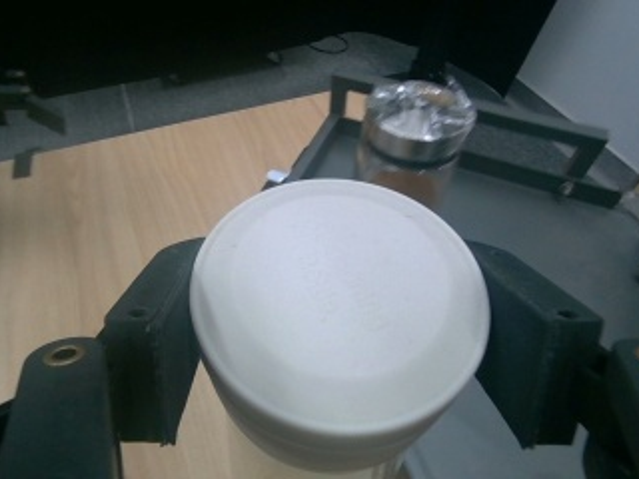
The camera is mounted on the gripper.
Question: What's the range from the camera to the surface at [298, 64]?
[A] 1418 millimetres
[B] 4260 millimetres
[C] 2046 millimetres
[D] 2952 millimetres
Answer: C

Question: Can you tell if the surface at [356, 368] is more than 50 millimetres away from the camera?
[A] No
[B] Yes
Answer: B

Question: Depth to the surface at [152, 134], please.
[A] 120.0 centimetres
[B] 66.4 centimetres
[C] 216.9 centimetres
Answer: B

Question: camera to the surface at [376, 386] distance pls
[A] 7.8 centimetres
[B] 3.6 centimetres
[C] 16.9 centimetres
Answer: A

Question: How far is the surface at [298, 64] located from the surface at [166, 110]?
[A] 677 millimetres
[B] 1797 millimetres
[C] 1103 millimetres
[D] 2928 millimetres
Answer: A

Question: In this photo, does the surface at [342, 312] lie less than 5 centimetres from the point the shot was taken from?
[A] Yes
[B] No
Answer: B

